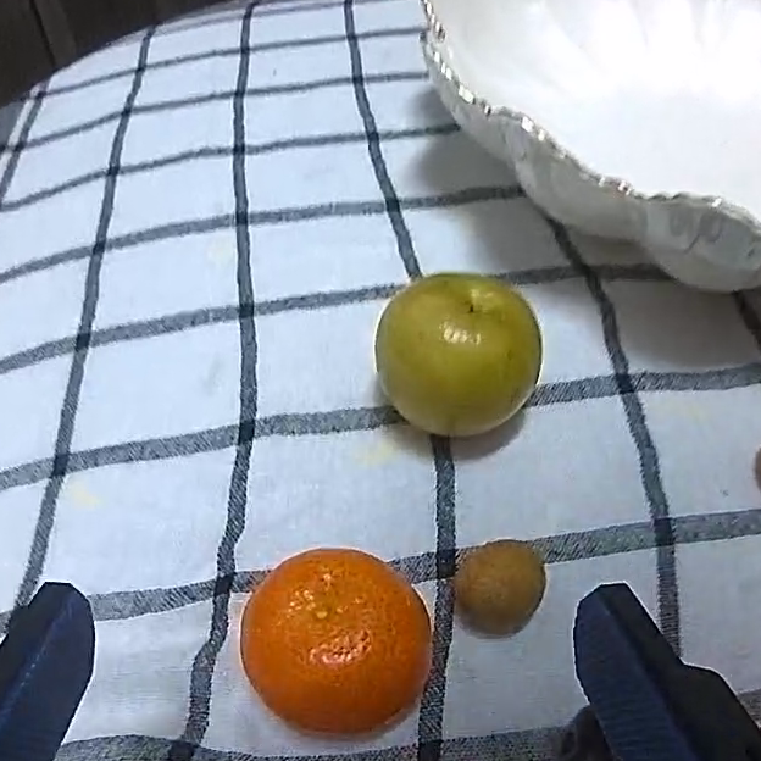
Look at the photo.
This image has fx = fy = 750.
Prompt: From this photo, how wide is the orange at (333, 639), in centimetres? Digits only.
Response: 4.4

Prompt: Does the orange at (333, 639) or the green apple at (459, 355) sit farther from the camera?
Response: green apple

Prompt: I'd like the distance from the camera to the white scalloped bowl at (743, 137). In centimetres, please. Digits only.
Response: 29.6

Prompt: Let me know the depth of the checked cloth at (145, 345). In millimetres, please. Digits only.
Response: 259

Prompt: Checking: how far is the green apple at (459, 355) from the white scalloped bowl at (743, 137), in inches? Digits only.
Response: 8.6

